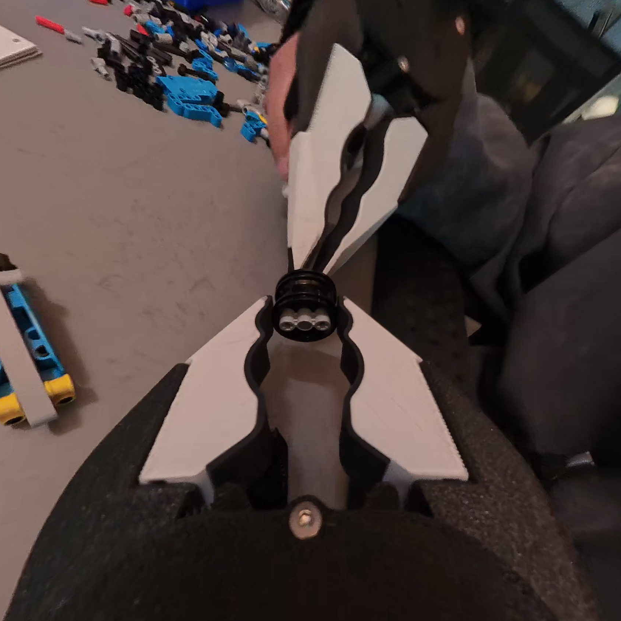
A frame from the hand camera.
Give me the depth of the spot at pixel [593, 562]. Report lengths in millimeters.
Estimated at 175 millimeters.
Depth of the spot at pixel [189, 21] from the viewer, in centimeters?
The camera is 36.4 centimeters from the spot at pixel [189, 21].
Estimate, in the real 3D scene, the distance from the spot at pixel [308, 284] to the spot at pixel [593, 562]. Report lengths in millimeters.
I'd say 246 millimeters.
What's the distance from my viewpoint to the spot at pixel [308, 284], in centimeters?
The spot at pixel [308, 284] sits about 13.5 centimeters away.
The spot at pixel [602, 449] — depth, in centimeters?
About 20.1 centimeters from the camera.
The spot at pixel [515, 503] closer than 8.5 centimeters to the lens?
Yes.
